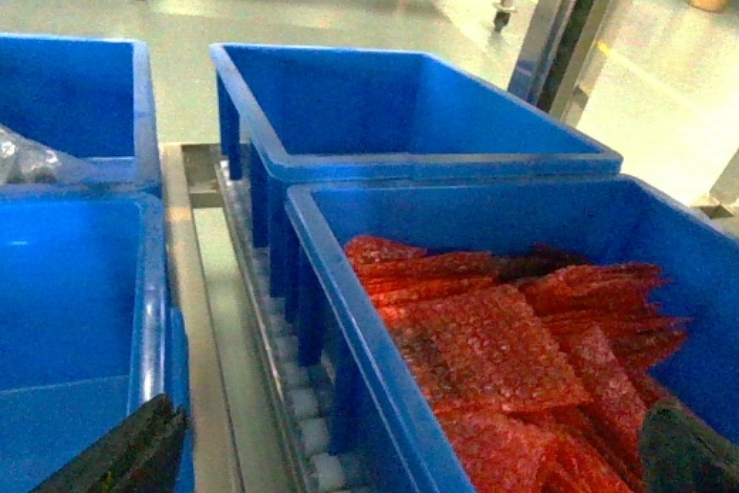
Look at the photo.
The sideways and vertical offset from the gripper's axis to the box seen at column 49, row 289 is 24 cm to the left and 13 cm down.
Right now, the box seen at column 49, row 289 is 38 cm from the gripper tips.
